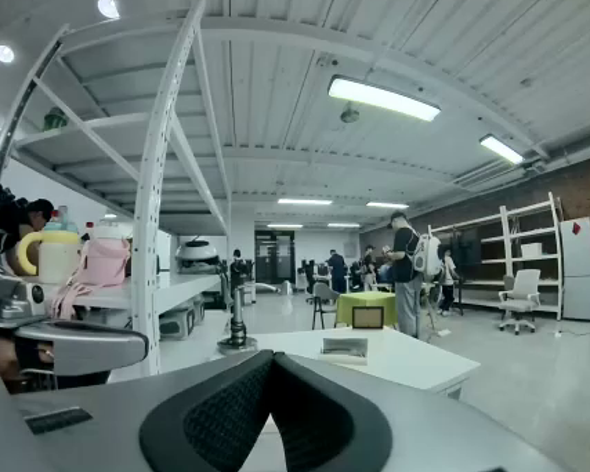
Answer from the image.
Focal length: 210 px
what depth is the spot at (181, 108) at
The depth is 33.5 in.

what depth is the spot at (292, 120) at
The depth is 96.7 in.

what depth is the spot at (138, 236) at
The depth is 12.4 in.

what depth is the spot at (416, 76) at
The depth is 58.4 in.

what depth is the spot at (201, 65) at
The depth is 24.6 in.

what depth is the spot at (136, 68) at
The depth is 23.6 in.

